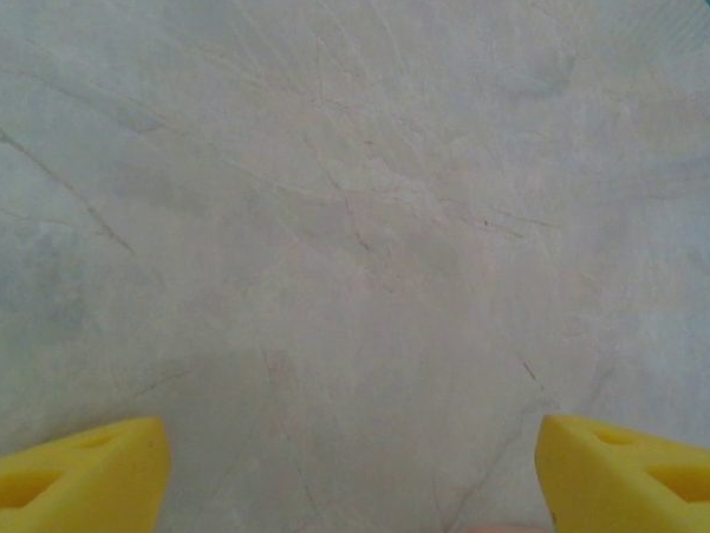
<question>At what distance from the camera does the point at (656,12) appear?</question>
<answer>10.6 inches.</answer>
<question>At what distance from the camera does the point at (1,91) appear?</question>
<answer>3.2 inches.</answer>
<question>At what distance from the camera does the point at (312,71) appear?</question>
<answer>4.8 inches.</answer>
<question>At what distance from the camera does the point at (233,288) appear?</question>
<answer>4.2 inches.</answer>
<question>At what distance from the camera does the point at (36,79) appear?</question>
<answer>3.3 inches.</answer>
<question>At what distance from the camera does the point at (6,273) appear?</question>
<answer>3.2 inches.</answer>
